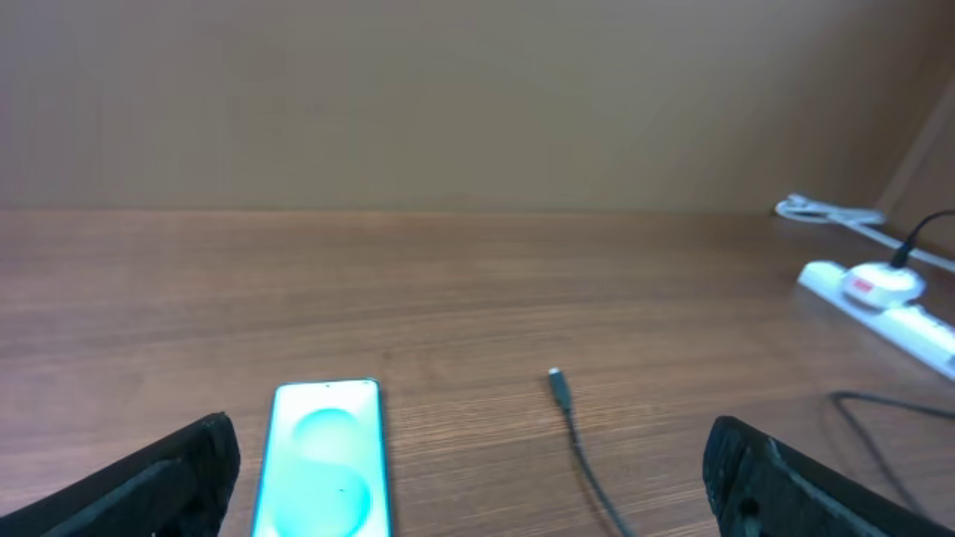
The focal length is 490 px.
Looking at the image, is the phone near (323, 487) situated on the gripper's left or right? left
